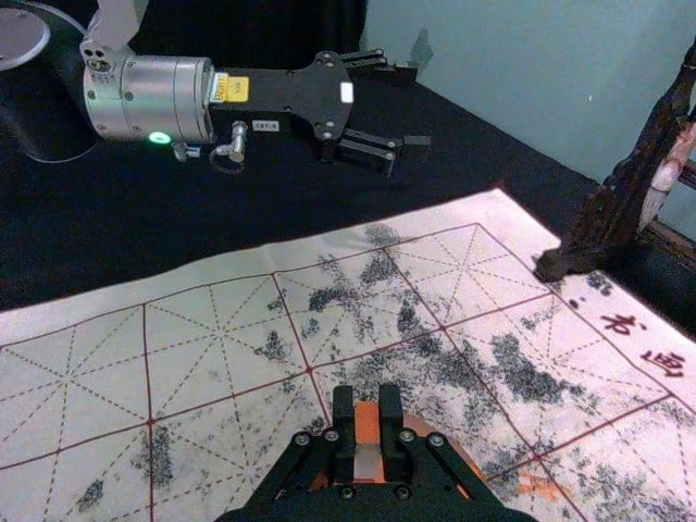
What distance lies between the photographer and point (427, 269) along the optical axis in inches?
13.80

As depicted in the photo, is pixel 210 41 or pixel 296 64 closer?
pixel 210 41

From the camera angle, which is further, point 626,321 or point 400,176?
point 400,176

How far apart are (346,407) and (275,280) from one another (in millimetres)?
207

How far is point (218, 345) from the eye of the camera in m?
0.293

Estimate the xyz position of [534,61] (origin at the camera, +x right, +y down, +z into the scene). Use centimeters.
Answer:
(21.8, -23.0, 48.9)

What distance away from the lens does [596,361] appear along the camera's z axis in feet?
0.907

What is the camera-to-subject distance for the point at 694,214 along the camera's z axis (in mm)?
367

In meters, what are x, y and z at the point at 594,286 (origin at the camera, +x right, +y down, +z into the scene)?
(0.193, 0.020, 0.329)

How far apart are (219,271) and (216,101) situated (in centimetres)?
13.4

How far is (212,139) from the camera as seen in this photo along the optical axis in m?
0.300

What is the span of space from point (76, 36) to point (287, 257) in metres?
0.210

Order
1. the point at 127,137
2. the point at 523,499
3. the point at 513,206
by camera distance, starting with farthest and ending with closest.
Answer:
the point at 513,206
the point at 127,137
the point at 523,499

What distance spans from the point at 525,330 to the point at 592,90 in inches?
11.29

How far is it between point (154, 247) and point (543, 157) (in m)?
0.429

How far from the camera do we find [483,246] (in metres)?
0.371

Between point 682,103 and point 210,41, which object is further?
point 210,41

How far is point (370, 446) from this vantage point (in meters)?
0.141

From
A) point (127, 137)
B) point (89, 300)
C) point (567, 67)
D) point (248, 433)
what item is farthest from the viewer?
point (567, 67)

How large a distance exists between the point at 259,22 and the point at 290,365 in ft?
2.476

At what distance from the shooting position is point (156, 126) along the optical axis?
281mm

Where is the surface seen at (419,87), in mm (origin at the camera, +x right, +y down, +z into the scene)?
(119, -281, 689)

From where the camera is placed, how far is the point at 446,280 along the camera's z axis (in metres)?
0.341
